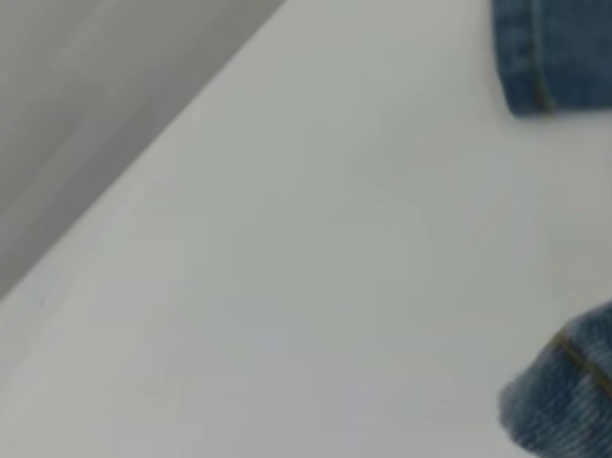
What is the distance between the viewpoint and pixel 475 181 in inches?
14.15

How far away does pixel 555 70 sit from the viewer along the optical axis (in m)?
0.346

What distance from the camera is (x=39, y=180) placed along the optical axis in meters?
0.507

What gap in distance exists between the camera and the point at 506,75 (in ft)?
1.174

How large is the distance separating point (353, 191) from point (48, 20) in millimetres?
164

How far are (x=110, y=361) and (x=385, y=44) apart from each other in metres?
0.185

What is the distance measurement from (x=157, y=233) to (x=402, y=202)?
0.122m

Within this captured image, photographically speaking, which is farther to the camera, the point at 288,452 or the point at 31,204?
the point at 31,204

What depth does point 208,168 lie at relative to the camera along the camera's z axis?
17.00 inches

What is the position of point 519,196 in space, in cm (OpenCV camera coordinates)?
(7.5, -1.2, 34.9)

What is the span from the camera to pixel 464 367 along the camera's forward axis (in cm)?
35.2

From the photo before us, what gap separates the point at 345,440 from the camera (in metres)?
0.375

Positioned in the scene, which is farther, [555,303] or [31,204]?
[31,204]

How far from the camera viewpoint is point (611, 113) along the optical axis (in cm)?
33.4

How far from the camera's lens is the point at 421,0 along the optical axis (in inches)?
15.08

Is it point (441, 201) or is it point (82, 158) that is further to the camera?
point (82, 158)

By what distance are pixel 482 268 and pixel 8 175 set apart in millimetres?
260

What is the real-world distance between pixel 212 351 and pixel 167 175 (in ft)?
0.271

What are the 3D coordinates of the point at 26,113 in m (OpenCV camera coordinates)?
(-0.131, -0.054, 0.484)

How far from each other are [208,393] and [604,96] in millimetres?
198

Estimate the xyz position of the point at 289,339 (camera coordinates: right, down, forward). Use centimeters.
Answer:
(-0.7, 4.4, 39.6)
